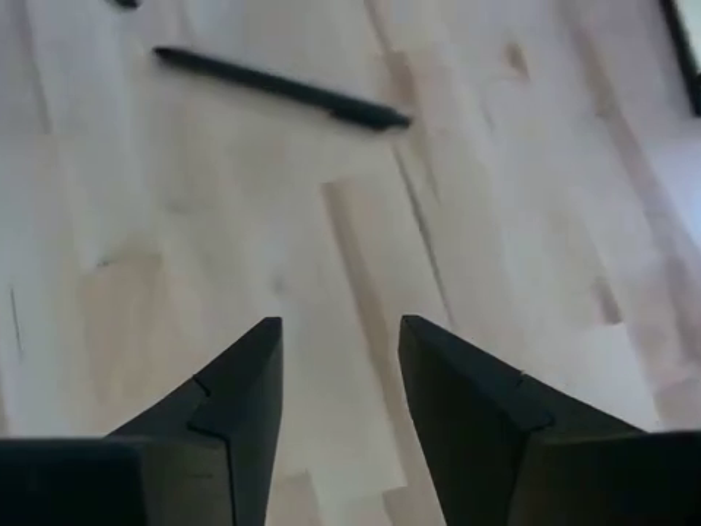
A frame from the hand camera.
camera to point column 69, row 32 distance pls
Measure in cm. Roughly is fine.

25 cm

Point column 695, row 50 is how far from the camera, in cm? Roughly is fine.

29 cm

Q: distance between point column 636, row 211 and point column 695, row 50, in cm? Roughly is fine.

11 cm

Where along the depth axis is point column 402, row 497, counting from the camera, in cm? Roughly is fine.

23 cm

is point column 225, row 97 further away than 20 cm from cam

yes

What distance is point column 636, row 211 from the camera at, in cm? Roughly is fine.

27 cm

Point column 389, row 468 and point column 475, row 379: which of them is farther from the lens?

point column 389, row 468

